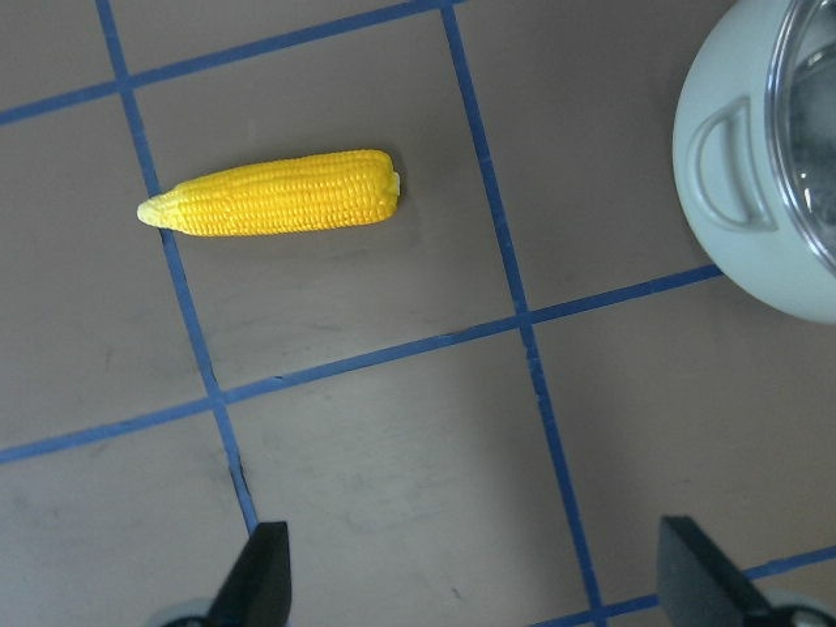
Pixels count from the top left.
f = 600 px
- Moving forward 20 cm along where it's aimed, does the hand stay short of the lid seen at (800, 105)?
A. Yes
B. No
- A. Yes
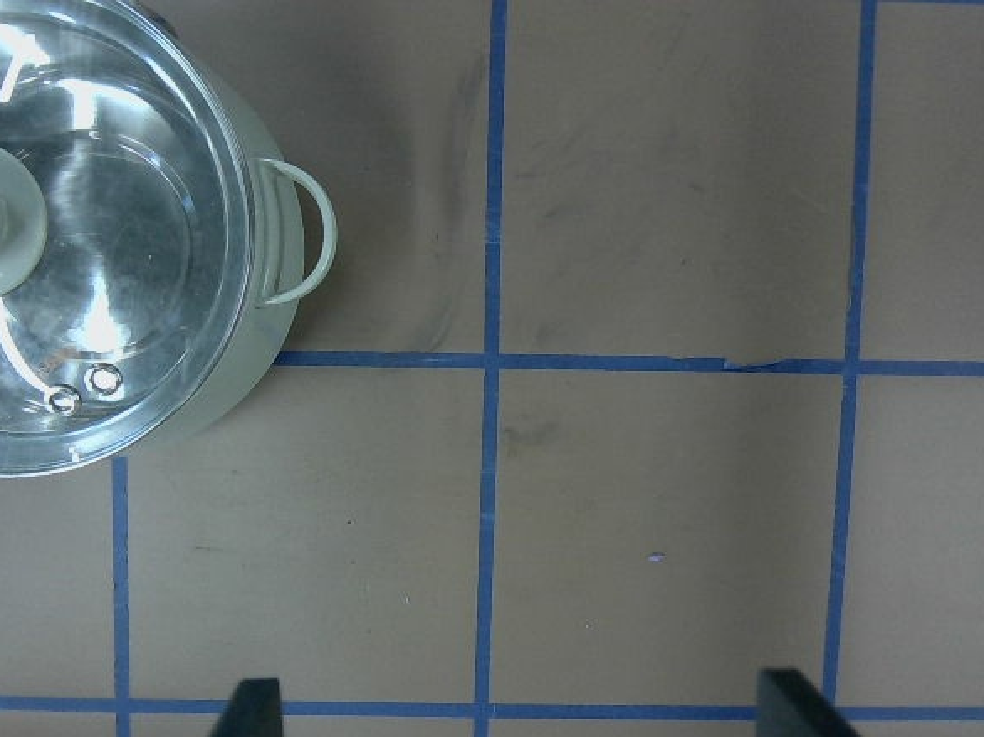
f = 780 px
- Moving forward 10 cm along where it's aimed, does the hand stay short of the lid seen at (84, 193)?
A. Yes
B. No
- A. Yes
